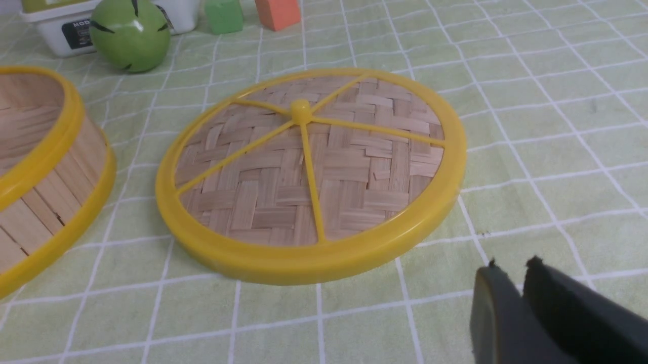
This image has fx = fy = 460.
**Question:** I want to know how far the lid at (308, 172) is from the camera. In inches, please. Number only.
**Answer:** 11.4

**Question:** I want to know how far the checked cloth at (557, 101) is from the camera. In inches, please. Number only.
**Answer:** 14.1

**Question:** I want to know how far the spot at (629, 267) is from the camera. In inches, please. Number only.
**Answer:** 9.7

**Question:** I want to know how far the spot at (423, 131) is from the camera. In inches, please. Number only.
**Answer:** 12.6

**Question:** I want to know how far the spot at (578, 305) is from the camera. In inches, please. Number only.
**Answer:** 3.5

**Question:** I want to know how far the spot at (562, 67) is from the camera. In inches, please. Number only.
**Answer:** 15.4

